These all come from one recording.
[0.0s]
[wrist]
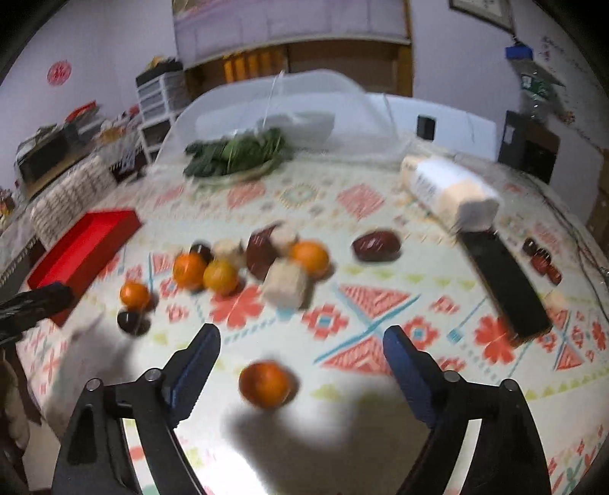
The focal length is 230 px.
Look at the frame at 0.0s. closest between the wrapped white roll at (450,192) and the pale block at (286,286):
the pale block
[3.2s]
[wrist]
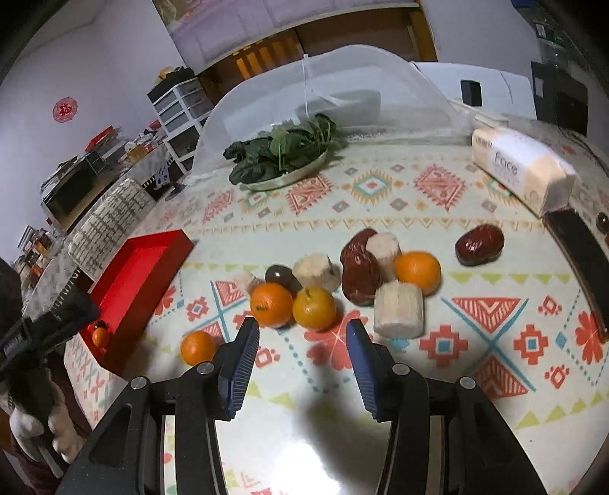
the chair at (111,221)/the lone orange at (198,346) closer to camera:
the lone orange
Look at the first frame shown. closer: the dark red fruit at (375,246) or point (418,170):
the dark red fruit at (375,246)
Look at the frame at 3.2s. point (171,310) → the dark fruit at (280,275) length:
163 mm
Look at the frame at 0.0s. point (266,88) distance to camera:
475 mm
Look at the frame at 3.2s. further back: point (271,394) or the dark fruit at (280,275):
the dark fruit at (280,275)
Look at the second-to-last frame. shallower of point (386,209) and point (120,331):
point (120,331)
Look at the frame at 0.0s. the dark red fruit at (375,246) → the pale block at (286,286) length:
97 mm
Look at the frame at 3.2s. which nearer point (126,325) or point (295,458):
point (295,458)
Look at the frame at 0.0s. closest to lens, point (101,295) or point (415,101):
point (101,295)
